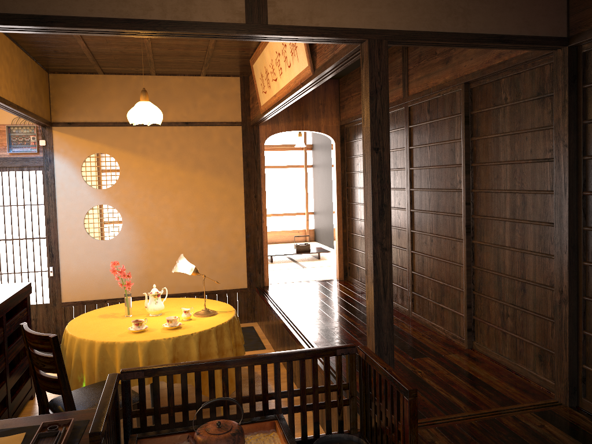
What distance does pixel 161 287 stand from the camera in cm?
613

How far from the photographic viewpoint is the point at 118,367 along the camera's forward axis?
3477 millimetres

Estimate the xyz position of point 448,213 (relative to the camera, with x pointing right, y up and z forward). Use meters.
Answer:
(1.22, -0.05, 4.09)

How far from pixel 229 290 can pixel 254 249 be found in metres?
0.59

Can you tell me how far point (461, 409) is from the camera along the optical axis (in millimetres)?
2899

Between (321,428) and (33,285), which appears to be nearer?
(321,428)

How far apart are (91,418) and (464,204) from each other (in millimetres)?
2861

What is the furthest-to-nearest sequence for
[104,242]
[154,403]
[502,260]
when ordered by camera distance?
[104,242], [502,260], [154,403]

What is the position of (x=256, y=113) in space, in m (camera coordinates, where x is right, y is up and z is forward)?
(-0.45, 1.07, 5.85)

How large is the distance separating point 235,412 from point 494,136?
2785 mm

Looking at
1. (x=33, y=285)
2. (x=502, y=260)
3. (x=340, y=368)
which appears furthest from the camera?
(x=33, y=285)

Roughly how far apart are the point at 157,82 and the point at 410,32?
13.6 feet

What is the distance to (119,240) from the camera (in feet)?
19.7

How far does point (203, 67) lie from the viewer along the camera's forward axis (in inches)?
222

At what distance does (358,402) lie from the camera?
9.91ft

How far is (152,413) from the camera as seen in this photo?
2318mm

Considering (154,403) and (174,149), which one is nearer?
(154,403)

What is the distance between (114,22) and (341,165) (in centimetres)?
457

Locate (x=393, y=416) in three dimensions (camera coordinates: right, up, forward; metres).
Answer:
(0.41, -0.88, 2.15)

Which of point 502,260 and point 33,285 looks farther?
point 33,285

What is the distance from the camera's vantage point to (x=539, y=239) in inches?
125

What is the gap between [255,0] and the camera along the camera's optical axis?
2375mm

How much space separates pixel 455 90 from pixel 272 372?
9.58 feet
